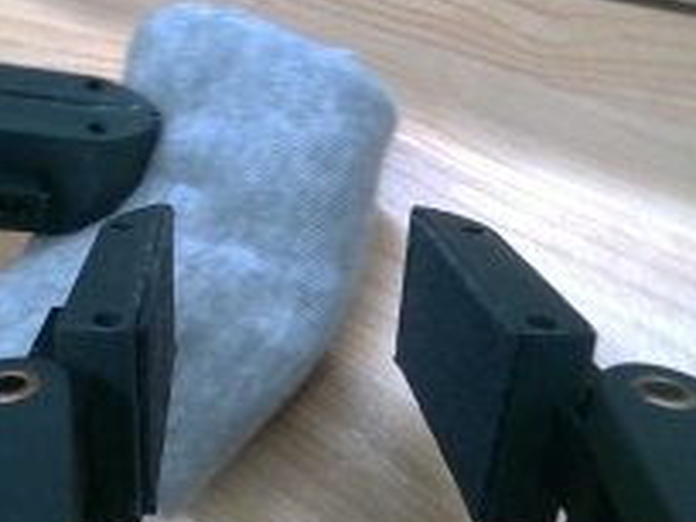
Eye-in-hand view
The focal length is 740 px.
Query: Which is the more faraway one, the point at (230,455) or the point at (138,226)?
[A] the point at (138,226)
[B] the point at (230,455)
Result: B
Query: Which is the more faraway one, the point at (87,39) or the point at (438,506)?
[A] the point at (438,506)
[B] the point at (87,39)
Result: B
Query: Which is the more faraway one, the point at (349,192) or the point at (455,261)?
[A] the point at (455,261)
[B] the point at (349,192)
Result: B
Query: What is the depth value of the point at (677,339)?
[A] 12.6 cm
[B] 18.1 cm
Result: A
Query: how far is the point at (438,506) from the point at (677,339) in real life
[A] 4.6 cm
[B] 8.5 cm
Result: A
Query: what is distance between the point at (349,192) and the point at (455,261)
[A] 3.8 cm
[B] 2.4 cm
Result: A
